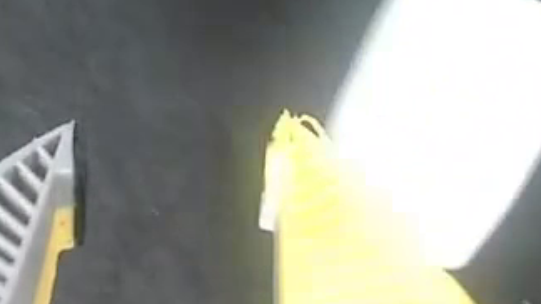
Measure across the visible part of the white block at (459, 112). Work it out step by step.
Actual size: about 4.1 cm
Edges: (354, 52), (539, 159)
Apparent size = sqrt((539 - 354)^2 + (159 - 52)^2) = 214 px
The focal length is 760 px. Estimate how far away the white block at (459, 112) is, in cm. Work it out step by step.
Depth = focal length * actual size / apparent size = 760 * 4.1 / 214 = 14.6 cm
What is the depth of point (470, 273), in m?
0.153
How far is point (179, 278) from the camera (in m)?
0.160
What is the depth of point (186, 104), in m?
0.154
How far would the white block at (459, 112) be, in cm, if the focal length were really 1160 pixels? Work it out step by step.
Depth = focal length * actual size / apparent size = 1160 * 4.1 / 214 = 22.2 cm
